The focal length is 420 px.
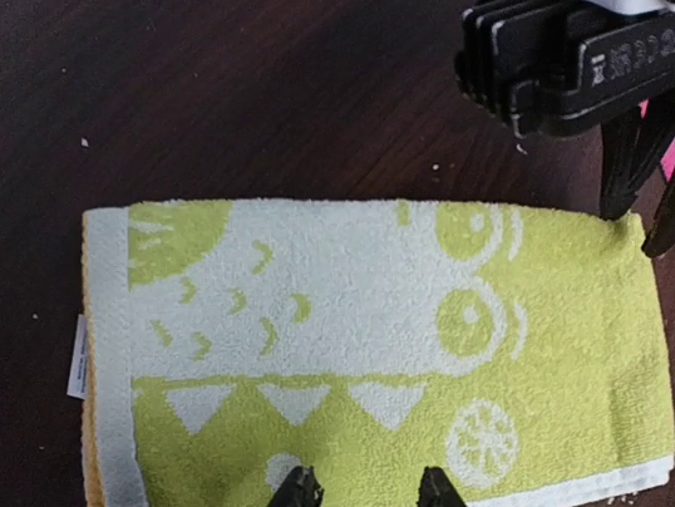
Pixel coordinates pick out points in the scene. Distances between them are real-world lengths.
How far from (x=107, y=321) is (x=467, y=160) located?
16.1 centimetres

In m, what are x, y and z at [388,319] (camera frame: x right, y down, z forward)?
(0.018, 0.023, 0.147)

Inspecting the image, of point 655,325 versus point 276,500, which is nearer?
point 276,500

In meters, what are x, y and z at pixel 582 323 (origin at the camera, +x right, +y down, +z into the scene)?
(0.102, 0.029, 0.154)

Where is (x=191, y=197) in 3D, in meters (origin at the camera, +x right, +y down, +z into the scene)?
(-0.059, -0.023, 0.164)

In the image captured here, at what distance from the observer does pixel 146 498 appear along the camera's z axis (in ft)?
0.37

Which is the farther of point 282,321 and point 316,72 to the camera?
point 316,72

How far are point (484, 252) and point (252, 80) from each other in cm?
12.8

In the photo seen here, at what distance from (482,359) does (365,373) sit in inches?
1.74

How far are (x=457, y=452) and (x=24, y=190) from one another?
0.21 meters

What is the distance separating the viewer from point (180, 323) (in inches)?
5.27

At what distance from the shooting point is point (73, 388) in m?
0.14

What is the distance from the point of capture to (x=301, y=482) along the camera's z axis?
81mm

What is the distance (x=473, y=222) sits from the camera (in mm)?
154

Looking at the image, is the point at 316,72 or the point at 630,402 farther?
the point at 316,72

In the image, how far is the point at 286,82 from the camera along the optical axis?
18.5 cm

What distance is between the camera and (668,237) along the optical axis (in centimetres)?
12.8

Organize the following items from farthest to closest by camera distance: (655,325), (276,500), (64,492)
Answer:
(655,325) > (64,492) > (276,500)

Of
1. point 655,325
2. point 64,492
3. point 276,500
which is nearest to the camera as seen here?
point 276,500

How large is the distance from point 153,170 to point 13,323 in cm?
9.0

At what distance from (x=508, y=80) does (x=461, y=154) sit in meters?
0.11

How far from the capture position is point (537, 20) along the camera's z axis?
66mm

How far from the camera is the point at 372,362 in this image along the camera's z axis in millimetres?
143
